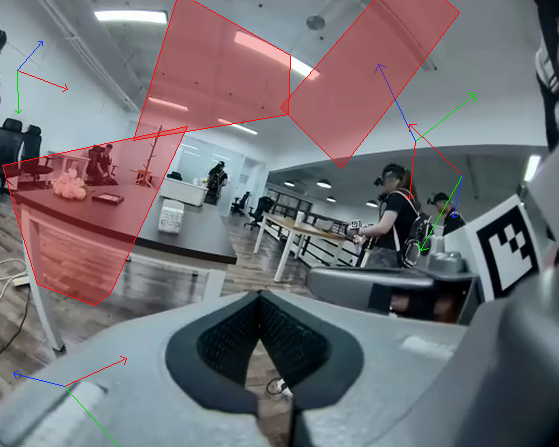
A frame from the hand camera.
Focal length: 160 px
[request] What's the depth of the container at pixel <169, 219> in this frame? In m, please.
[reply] 0.45 meters
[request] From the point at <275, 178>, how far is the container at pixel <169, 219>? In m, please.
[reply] 5.35 meters
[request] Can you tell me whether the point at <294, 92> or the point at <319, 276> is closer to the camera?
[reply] the point at <319, 276>
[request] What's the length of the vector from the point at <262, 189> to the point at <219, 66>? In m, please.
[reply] 3.81 meters
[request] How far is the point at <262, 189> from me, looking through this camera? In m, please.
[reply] 5.44 meters
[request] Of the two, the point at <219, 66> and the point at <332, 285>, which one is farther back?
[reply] the point at <219, 66>
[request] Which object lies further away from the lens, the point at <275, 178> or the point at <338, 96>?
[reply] the point at <275, 178>
